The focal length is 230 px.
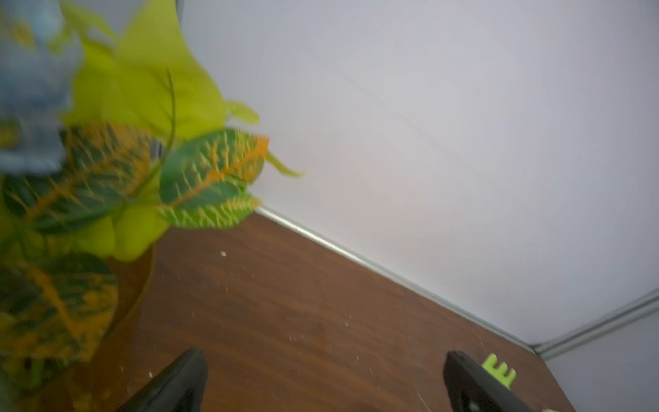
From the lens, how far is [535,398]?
0.534 m

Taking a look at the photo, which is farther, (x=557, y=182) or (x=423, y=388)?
(x=557, y=182)

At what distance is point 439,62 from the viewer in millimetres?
368

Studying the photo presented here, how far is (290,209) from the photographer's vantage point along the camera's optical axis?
20.86 inches

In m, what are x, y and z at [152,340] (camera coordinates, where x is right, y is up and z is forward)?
(-0.192, -0.122, 0.250)

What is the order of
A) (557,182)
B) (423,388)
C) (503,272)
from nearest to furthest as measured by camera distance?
(423,388) < (557,182) < (503,272)

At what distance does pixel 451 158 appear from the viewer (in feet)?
1.462

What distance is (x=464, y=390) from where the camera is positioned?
0.078m

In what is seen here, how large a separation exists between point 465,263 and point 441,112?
0.356m

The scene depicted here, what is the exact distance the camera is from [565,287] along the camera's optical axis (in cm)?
59.0

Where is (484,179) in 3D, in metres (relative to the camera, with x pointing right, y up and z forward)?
(0.310, 0.076, 0.461)

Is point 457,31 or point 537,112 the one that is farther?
point 537,112

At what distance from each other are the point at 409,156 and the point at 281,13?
1.012 feet

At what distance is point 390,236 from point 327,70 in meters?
0.354

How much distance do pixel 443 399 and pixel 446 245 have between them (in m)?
0.291

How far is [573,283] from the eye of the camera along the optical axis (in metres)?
0.580

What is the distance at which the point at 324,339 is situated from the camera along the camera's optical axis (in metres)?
0.361
